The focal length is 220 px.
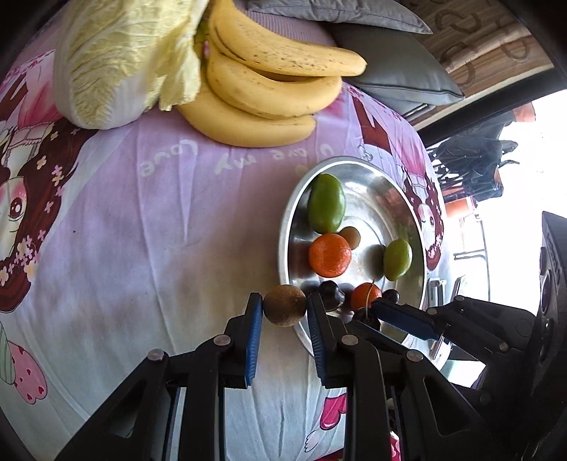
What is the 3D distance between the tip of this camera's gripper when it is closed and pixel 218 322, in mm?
65

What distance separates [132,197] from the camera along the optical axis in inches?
5.49

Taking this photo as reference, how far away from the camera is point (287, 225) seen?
0.553ft

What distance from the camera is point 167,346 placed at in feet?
0.447

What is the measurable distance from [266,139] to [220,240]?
0.108m

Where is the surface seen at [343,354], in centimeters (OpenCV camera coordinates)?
(2.3, 4.3, 7.4)

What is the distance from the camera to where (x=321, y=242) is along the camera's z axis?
19.0cm

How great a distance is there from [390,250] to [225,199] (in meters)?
0.202

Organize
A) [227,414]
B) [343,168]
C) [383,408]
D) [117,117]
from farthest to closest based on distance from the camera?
[343,168] → [227,414] → [117,117] → [383,408]

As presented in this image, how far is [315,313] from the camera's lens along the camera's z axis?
0.100 metres

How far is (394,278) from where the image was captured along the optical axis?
0.246 m

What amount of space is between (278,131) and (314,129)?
0.078 meters

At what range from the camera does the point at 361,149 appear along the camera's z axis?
0.944 feet

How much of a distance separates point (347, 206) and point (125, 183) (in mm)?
233

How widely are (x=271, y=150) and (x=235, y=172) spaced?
52 mm

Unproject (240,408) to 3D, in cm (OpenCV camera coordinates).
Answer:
(-3.7, 14.5, 14.8)

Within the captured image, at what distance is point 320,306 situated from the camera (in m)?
0.106

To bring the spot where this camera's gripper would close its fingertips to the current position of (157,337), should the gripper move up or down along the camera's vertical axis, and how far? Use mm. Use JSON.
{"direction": "down", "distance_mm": 36}

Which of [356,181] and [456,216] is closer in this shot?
[356,181]

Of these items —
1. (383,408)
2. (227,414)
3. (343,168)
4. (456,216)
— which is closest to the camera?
(383,408)

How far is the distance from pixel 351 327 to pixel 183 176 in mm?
174

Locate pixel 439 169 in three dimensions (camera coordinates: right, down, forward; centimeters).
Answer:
(88.8, -42.1, 94.7)

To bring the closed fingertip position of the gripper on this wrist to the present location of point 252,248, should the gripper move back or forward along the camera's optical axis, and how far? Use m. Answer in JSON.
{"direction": "forward", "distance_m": 0.054}

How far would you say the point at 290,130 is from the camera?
20.4 centimetres

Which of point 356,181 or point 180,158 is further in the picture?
point 356,181

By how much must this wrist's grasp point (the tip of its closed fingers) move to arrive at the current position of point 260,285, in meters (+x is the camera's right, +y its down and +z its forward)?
(-0.019, 0.001, 0.052)

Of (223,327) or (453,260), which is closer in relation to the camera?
(223,327)
